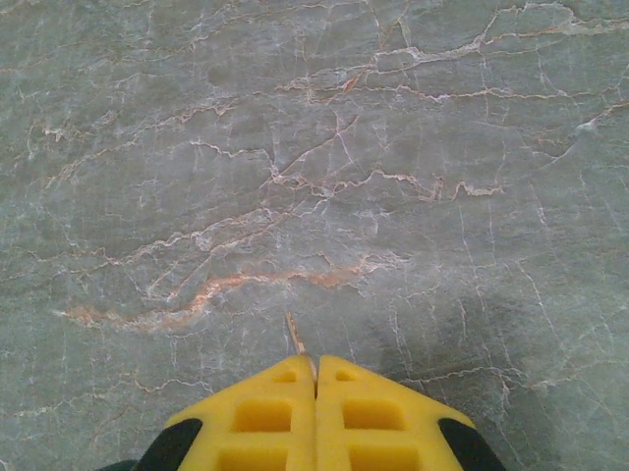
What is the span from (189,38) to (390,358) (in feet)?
0.683

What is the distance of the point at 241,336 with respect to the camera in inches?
6.52

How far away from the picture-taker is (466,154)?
0.150m

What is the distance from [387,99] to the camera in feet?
0.550

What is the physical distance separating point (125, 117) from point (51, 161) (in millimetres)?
62

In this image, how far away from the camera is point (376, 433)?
0.060 metres

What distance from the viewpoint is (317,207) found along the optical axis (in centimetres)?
16.7

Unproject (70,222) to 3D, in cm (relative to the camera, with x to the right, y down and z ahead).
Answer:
(-14.5, -0.6, 22.3)

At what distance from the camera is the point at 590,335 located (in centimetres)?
12.2

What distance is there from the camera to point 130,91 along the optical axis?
232mm

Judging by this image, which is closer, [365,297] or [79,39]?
[365,297]

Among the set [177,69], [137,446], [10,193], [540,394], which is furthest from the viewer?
[10,193]

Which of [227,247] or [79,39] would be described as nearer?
[227,247]

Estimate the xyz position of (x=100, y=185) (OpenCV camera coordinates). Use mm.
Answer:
(-126, -27, 221)

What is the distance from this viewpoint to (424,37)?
16.9 cm

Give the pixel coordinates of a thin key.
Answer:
(296,339)

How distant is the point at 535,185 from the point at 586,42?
0.059m

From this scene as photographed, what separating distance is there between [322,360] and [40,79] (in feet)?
0.997
